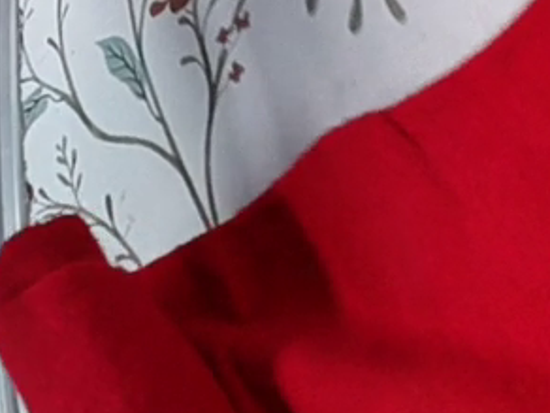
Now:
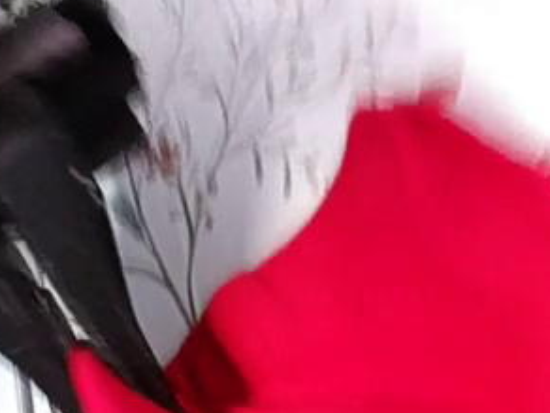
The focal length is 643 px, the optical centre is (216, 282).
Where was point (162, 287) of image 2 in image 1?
[169, 164]
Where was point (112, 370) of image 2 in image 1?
moved
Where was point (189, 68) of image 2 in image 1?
out of view
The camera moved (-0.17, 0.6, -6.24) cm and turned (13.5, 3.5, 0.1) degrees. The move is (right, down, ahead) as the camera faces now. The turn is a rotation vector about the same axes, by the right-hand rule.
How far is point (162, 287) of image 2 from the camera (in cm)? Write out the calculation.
Same point in image 1: (169, 164)
Lens distortion: small
Corrected for the turn = (169, 164) rotated by (-13.5, -3.5, -0.1) degrees = (130, 317)
Shift in x = 130 - 162 = -32 px
Pixels from centre = 130 - 216 = -86 px
Depth = (focal length · move right - pixels from centre · move ahead) / shift = (643 · (-0.17) - (-86) · (-6.24)) / (-32) = (-109.31 - 536.64) / (-32) = -645.95 / (-32) = 20.2 cm
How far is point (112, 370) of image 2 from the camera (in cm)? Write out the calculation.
Same point in image 1: it moved, so can't triangulate
Depth ≈ 14.5 cm
